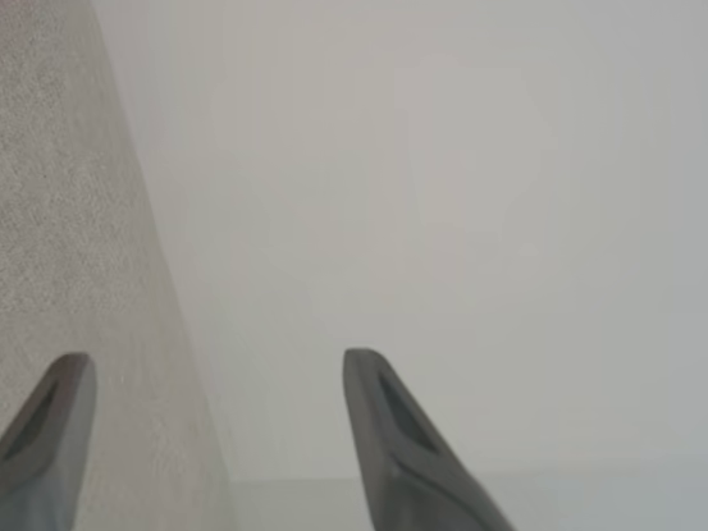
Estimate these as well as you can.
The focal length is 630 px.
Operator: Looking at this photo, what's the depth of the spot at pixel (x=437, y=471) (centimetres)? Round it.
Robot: 8
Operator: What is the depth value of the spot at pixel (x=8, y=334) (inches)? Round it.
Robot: 8
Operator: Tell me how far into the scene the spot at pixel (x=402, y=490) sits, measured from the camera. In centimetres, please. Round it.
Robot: 8
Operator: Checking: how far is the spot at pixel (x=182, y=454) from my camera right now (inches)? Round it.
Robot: 15
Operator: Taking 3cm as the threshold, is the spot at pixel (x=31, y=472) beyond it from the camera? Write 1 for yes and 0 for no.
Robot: 1
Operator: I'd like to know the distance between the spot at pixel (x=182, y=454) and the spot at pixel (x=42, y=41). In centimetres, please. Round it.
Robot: 25
